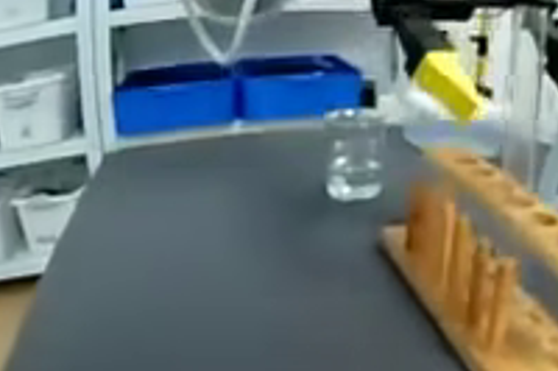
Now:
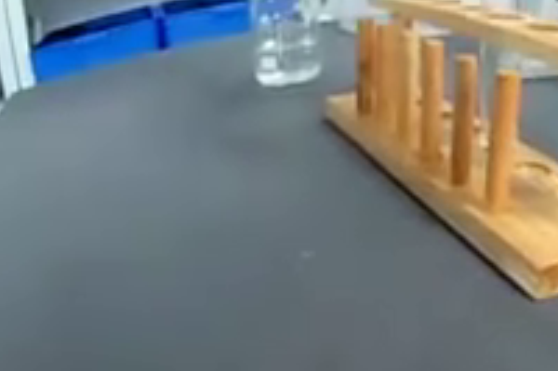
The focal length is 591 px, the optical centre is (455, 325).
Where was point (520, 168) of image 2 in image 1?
[520, 317]
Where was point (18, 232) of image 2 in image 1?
[127, 306]
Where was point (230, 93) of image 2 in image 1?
[299, 201]
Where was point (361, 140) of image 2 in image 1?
[404, 271]
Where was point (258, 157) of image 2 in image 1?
[323, 275]
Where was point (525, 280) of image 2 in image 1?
out of view
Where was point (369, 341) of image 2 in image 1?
out of view
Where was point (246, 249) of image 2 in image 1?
[311, 358]
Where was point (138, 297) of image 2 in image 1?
out of view
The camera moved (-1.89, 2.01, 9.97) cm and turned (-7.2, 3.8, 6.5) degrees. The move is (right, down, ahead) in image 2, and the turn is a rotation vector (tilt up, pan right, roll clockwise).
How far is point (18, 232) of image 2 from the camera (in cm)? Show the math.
Match in image 1: (127, 306)
Lens distortion: too large to triangulate
Estimated depth ≈ 26.3 cm
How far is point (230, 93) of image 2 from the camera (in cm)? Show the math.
Match in image 1: (299, 201)
Lens distortion: too large to triangulate
Estimated depth ≈ 45.0 cm
